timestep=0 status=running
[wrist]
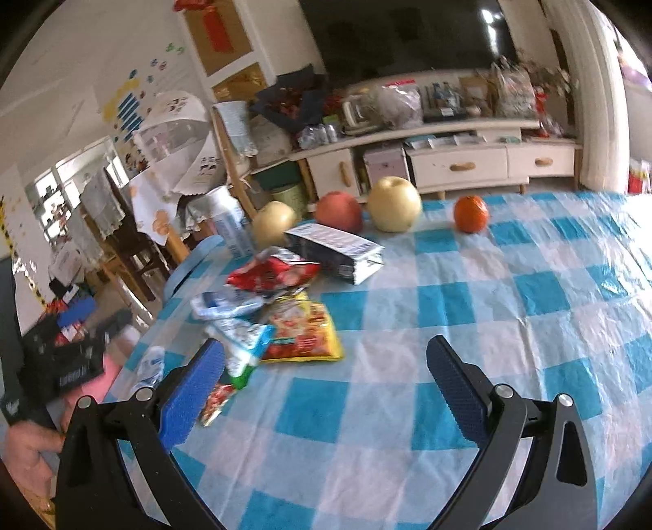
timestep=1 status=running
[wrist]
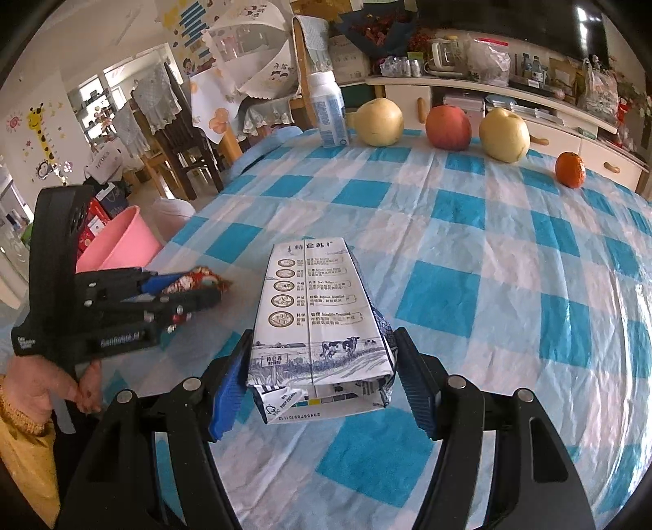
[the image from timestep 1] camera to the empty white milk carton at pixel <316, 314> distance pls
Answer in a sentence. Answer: The distance between the lens and the empty white milk carton at pixel <316, 314> is 11 centimeters.
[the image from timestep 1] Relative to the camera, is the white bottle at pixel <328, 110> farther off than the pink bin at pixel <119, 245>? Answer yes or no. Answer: yes
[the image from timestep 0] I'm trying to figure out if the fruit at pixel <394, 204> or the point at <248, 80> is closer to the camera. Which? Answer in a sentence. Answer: Between the point at <248, 80> and the fruit at pixel <394, 204>, the nearer to the camera turns out to be the fruit at pixel <394, 204>.
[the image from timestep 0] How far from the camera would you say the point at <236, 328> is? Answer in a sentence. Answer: The point at <236, 328> sits 25 centimeters from the camera.
